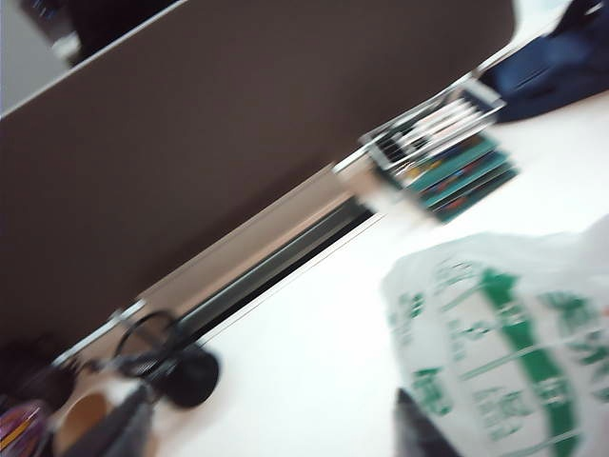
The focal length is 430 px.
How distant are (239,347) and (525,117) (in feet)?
1.730

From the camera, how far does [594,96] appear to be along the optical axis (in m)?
0.615

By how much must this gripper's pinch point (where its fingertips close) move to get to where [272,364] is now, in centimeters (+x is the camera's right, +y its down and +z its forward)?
(-4.0, 12.9, 44.3)

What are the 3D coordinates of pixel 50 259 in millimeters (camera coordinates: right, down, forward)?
(-359, 41, 597)

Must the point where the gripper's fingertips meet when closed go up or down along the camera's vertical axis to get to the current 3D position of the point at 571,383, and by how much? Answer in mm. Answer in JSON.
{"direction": "down", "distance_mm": 49}

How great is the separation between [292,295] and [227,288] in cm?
12.4

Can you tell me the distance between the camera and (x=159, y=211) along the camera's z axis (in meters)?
0.630

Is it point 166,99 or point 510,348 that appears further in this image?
point 166,99

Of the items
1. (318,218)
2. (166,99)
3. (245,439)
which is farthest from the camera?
(318,218)

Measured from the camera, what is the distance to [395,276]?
401 millimetres

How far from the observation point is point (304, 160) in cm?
69.3

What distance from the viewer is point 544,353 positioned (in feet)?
0.836

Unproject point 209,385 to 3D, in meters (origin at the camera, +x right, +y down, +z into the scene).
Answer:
(-0.130, 0.196, 0.548)

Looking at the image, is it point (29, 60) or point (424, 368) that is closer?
point (424, 368)

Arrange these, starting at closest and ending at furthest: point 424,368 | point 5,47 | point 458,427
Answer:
point 458,427
point 424,368
point 5,47

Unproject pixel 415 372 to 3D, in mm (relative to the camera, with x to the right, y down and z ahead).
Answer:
(73, 102, 309)

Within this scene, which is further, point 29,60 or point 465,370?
point 29,60

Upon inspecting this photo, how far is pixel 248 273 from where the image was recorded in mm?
671

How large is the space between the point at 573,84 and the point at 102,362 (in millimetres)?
707

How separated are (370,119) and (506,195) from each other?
0.831 ft

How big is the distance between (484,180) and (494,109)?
9.1 cm

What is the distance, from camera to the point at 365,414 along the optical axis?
44.7cm

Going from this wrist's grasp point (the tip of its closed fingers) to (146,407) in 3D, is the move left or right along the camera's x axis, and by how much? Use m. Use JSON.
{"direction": "left", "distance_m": 0.026}

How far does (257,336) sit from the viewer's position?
22.72 inches

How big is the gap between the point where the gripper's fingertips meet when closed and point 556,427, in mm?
215

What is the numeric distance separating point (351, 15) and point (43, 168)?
1.479 ft

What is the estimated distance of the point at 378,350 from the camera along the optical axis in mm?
490
